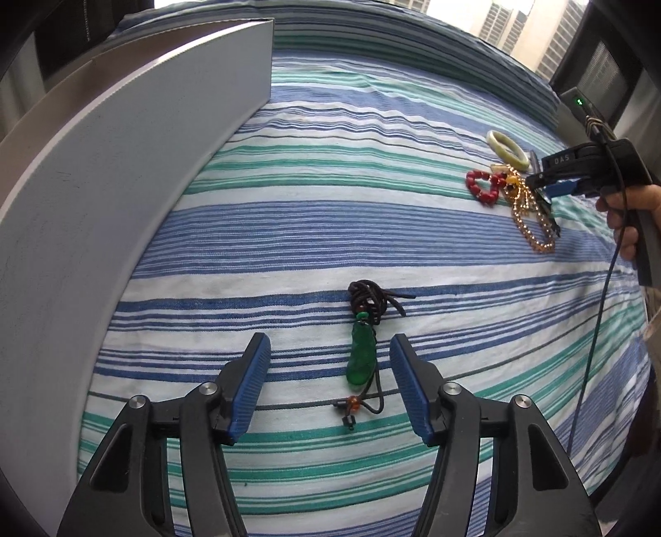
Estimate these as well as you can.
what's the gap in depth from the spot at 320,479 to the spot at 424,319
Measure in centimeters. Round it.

around 4 centimetres

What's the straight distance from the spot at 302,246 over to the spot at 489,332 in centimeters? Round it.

around 14 centimetres

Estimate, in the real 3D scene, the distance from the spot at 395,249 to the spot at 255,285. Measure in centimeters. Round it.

around 9 centimetres

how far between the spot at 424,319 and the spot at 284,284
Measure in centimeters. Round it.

around 8 centimetres

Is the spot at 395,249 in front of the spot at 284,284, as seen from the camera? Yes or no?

no

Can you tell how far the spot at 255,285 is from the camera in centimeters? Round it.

around 14 centimetres

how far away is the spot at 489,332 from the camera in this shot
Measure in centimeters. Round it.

around 14 centimetres

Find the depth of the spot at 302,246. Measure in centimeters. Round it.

around 15 centimetres

